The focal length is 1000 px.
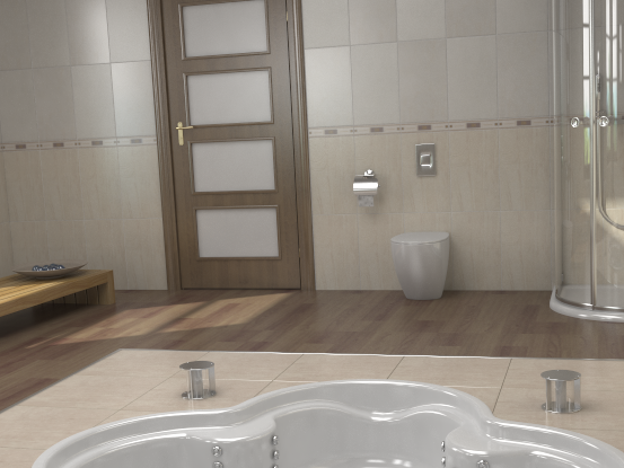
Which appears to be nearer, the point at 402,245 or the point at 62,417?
the point at 62,417

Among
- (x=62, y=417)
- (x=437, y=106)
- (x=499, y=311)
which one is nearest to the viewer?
(x=62, y=417)

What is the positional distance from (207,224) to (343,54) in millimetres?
1479

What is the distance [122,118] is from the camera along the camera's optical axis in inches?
270

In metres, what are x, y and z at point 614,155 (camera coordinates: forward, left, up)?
(5.20, -1.55, 0.40)

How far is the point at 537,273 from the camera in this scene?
6.23 meters

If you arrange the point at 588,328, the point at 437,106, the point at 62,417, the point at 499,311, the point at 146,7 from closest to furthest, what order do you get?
the point at 62,417 → the point at 588,328 → the point at 499,311 → the point at 437,106 → the point at 146,7

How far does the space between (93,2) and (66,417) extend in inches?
144

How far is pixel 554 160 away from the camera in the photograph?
563 centimetres

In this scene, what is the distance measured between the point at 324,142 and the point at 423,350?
206cm

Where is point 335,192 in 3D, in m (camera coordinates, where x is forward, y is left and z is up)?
(6.51, -0.15, 0.27)

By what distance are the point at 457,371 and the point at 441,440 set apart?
18.1 inches

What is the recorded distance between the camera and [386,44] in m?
6.30

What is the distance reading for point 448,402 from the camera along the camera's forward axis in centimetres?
407

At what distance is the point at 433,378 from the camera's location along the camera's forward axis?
14.3 feet

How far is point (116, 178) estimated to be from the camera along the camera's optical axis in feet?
22.7

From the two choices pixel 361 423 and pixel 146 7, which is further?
pixel 146 7

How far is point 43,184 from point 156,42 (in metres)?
1.33

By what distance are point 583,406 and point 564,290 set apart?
1.79 metres

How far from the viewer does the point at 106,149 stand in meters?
6.92

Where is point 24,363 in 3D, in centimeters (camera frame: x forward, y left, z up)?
(497, 144, -65)

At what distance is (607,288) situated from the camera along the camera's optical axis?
17.4 feet

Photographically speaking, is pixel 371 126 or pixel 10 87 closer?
pixel 371 126
